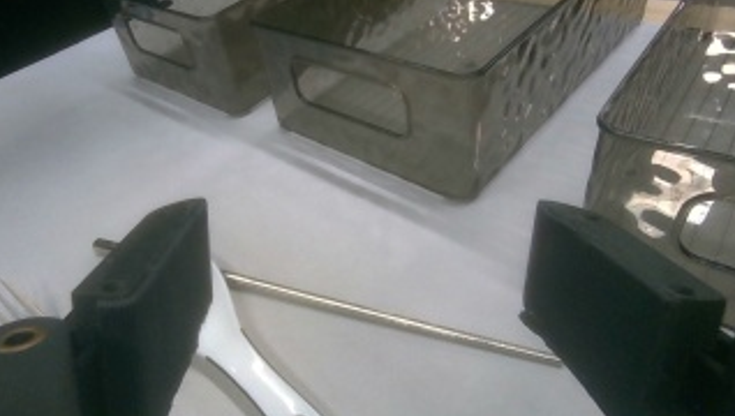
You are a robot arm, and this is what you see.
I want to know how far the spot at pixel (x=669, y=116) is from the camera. Looks like 0.306 m.
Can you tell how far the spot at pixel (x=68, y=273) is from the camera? 0.260 m or so.
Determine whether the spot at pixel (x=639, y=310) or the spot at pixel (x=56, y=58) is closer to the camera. The spot at pixel (x=639, y=310) is in front.
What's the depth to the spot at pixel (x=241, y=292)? Around 0.241 m.
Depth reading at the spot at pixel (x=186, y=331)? Its depth is about 0.084 m.
